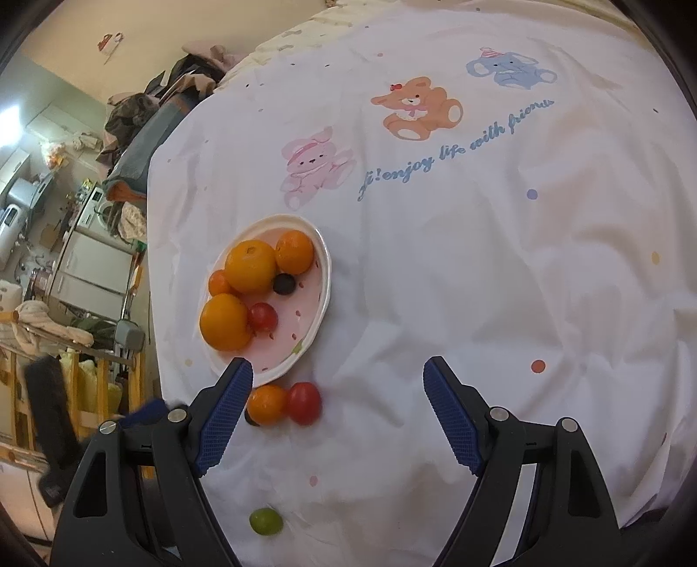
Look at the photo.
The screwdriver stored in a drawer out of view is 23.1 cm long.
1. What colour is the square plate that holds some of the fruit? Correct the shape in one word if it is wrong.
Round
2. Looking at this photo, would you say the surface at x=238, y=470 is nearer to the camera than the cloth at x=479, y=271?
No.
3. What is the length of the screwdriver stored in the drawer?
The screwdriver is 23.1 cm long.
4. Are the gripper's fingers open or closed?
They are open.
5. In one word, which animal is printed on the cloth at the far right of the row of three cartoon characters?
Elephant
